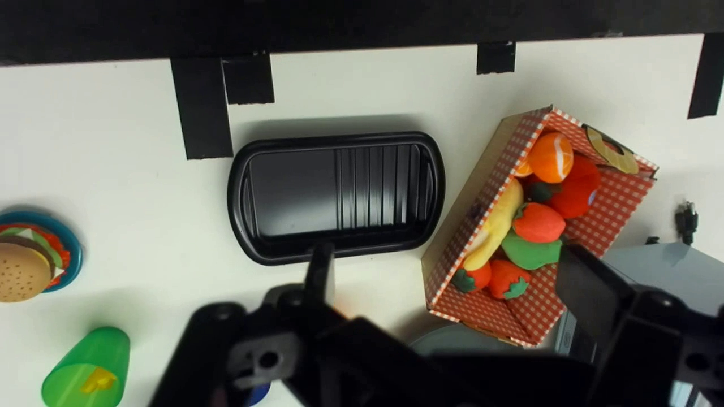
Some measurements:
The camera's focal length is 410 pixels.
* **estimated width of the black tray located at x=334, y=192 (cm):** 15
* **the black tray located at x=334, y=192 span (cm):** 26
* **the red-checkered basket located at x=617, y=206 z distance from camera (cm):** 51
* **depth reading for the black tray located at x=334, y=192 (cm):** 51
